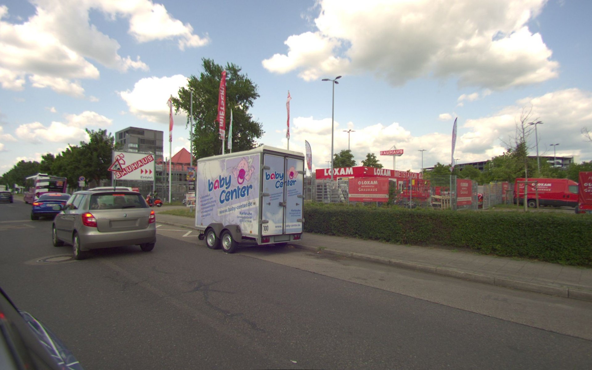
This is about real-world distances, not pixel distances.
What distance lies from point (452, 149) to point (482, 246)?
13155 mm

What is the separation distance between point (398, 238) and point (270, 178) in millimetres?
4173

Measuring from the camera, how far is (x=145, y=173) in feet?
110

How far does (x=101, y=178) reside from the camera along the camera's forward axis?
140 feet

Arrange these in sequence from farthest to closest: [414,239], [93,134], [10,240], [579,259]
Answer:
[93,134], [10,240], [414,239], [579,259]

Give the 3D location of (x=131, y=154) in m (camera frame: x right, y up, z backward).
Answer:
(-16.93, 2.98, -32.51)

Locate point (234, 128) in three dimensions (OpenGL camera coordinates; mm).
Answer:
(-8615, 8188, -46860)

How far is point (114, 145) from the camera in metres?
44.2

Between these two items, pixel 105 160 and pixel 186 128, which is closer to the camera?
pixel 105 160

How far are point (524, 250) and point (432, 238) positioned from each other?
2.04m

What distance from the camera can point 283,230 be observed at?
25.5 feet

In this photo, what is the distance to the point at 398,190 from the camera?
21.7m

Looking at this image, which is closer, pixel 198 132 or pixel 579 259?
pixel 579 259

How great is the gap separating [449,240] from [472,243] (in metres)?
0.64

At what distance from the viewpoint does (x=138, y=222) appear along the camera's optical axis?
6410 millimetres

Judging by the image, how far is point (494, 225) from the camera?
725 cm

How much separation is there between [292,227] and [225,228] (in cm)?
171

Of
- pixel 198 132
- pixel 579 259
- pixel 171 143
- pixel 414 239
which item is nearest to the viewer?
pixel 579 259

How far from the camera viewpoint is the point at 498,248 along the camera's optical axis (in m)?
7.21

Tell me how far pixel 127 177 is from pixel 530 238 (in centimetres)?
3396

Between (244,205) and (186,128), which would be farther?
(186,128)

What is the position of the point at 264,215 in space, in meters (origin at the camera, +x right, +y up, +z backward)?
(-0.65, -0.72, -7.33)

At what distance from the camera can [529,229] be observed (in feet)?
22.1
